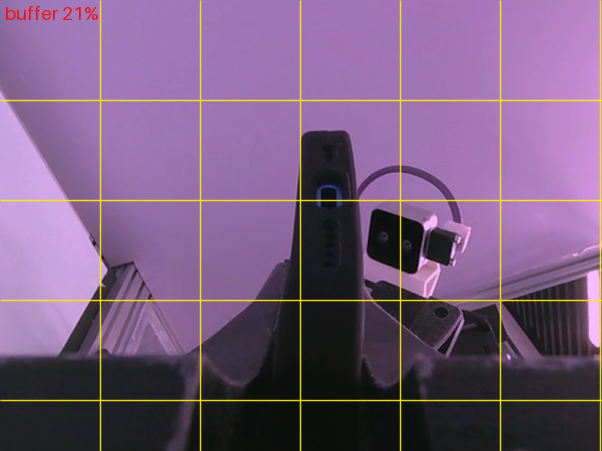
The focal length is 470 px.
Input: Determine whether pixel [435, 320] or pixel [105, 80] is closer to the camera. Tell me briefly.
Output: Between pixel [435, 320] and pixel [105, 80], the one closer to the camera is pixel [435, 320].
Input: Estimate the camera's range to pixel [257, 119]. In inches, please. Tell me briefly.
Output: Pixel [257, 119] sits 30.5 in from the camera.
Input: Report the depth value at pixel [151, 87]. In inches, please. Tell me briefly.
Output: Relative to the camera, pixel [151, 87] sits at a depth of 29.1 in.
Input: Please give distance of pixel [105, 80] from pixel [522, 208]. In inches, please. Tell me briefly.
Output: From pixel [105, 80] to pixel [522, 208] it is 30.7 in.
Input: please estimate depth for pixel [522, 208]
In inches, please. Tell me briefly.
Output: In camera coordinates, pixel [522, 208] has a depth of 35.1 in.
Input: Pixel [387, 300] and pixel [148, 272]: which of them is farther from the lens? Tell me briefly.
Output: When pixel [387, 300] and pixel [148, 272] are compared by camera distance, the farther is pixel [148, 272].
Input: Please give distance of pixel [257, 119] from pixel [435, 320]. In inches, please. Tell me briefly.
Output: Pixel [435, 320] lies at a distance from pixel [257, 119] of about 22.5 in.
